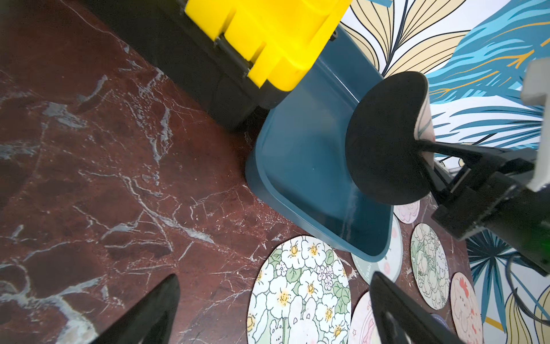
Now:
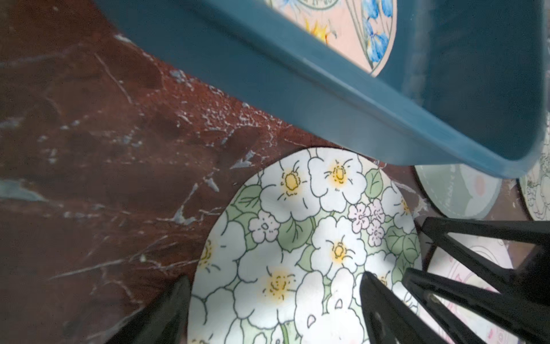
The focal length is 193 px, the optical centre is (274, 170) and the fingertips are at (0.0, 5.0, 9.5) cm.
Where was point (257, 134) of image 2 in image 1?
[282, 226]
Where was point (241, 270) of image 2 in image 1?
[270, 287]
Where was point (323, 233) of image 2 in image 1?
[304, 277]
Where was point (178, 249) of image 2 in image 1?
[249, 272]
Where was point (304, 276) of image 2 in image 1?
[294, 296]
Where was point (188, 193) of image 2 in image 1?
[255, 248]
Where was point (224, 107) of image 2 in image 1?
[272, 214]
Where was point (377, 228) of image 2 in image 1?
[329, 281]
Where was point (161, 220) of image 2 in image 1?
[245, 258]
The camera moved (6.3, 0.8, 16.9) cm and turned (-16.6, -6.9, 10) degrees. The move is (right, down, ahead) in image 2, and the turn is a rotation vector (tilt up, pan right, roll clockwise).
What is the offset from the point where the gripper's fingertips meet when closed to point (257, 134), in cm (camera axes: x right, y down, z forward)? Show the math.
In image 1: (282, 226)
Lens distortion: small
Without the rotation = (282, 226) rotated by (16.6, 6.9, -10) degrees = (309, 165)
Disparity in x = 309 - 257 = 52 px
Pixels from centre = 309 - 274 = 35 px
Depth = (focal length · move right - pixels from centre · move ahead) / disparity = (193 · 6.3 - 35 · 16.9) / 52 = (1215.9 - 591.5) / 52 = 624.4 / 52 = 12.0 cm
Right of the camera = (x - centre x) · depth / focal length = (257 - 274) · 12.0 / 193 = -1.1 cm
Down from the camera = (y - centre y) · depth / focal length = (134 - 170) · 12.0 / 193 = -2.2 cm
Offset = (right, down, depth) - fingertips = (-1.1, -2.2, 12.0) - (0.0, 5.0, 9.5) = (-1.1, -7.2, 2.5) cm
Is that point where the fingertips would close? no
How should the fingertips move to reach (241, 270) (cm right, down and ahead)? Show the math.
In image 1: (270, 287)
Lens distortion: small
Without the rotation = (270, 287) rotated by (16.6, 6.9, -10) degrees = (306, 218)
Disparity in x = 306 - 241 = 65 px
Pixels from centre = 306 - 274 = 32 px
Depth = (focal length · move right - pixels from centre · move ahead) / disparity = (193 · 6.3 - 32 · 16.9) / 65 = (1215.9 - 540.8) / 65 = 675.1 / 65 = 10.4 cm
Right of the camera ≈ -1.8 cm
Down from the camera ≈ 5.0 cm
Offset = (right, down, depth) - fingertips = (-1.8, 5.0, 10.4) - (0.0, 5.0, 9.5) = (-1.8, 0.0, 0.9) cm
Is that point where the fingertips would close? maybe
